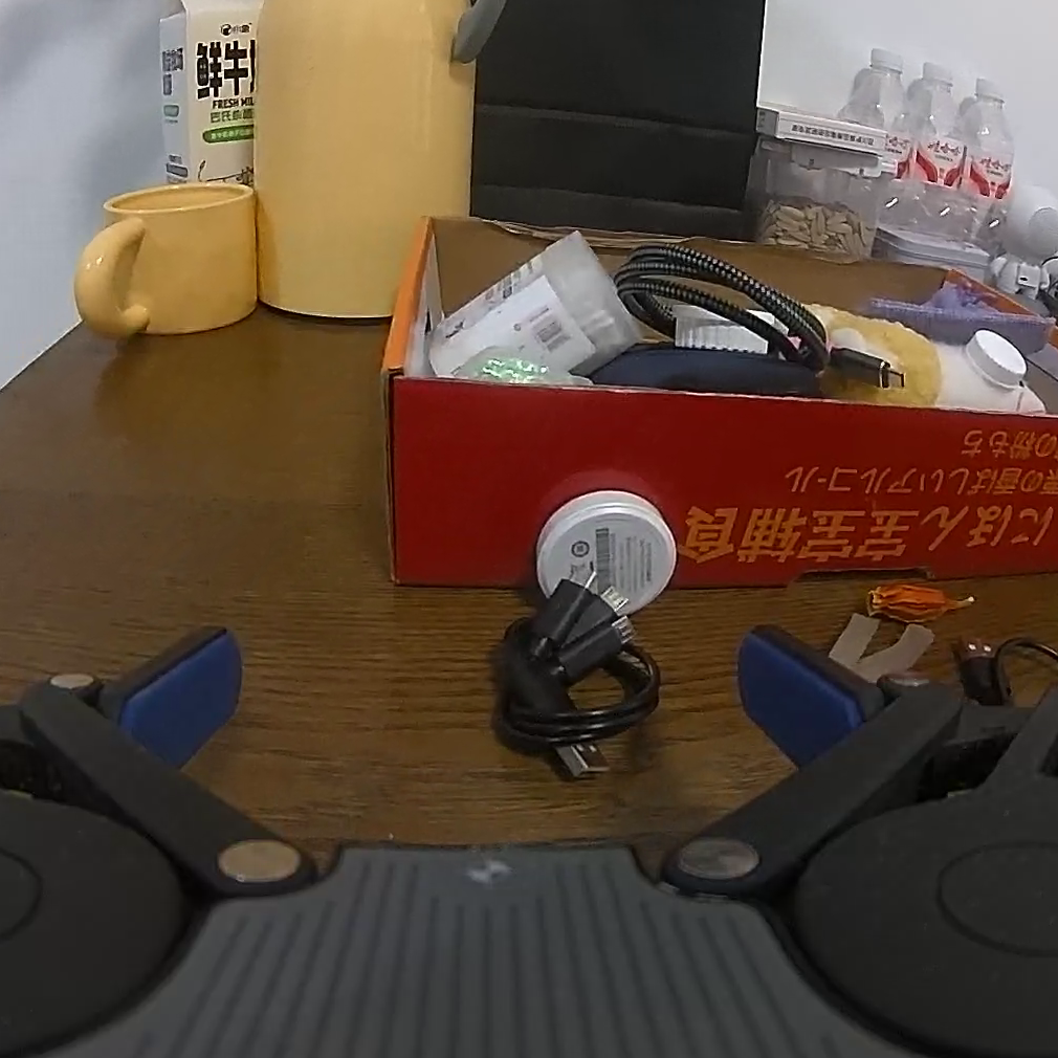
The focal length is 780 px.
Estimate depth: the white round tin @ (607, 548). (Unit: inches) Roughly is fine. Looks like 9 inches.
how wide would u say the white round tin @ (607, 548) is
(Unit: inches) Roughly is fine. Approximately 1 inch.
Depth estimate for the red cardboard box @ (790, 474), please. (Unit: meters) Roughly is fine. Roughly 0.22 meters.
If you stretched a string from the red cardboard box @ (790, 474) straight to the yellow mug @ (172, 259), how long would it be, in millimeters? Close to 349 millimeters.
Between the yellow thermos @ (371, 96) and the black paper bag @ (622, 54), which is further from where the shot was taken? The black paper bag, by depth.
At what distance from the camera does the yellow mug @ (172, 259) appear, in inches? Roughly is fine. It's 16 inches away.
